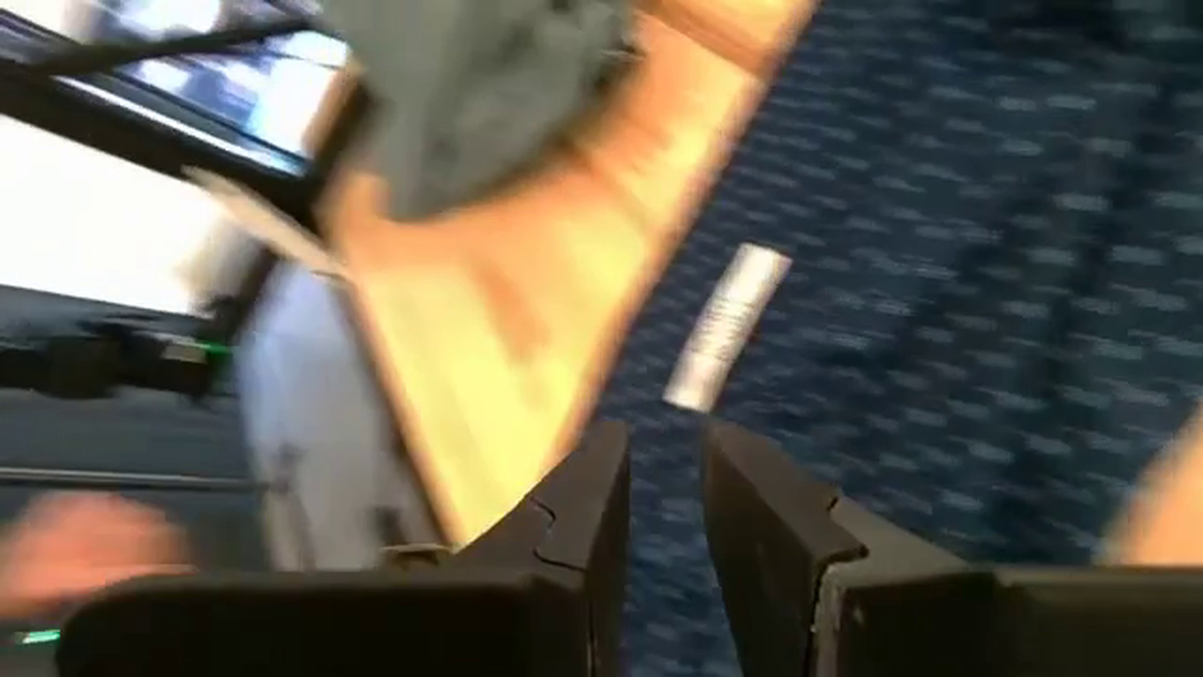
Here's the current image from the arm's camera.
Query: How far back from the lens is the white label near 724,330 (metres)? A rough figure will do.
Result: 0.29 metres
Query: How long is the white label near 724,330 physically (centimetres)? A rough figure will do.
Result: 9 centimetres
